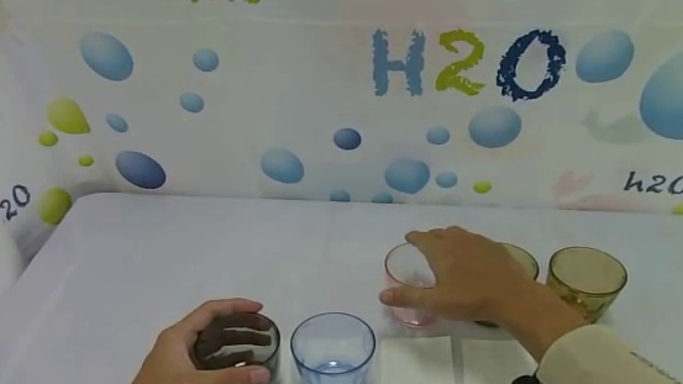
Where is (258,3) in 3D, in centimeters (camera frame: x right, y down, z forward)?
(-8.2, -20.6, 61.8)

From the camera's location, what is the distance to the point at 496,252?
523 mm

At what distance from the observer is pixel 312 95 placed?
0.683 m

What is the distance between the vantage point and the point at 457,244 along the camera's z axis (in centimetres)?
54.7

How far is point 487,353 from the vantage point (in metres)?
0.570

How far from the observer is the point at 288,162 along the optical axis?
756 mm

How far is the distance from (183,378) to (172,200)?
0.388 meters

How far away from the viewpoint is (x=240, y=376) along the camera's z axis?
458 millimetres

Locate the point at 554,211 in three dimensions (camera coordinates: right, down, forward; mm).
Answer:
(282, 29, 775)

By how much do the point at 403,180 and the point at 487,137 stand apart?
121mm

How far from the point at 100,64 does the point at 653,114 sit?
616 millimetres

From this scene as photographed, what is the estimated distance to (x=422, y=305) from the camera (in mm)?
527

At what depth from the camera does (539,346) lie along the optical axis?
44.0 centimetres

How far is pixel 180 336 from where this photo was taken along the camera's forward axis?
1.589 ft

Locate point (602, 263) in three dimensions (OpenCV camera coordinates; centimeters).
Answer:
(26.0, 7.9, 57.7)
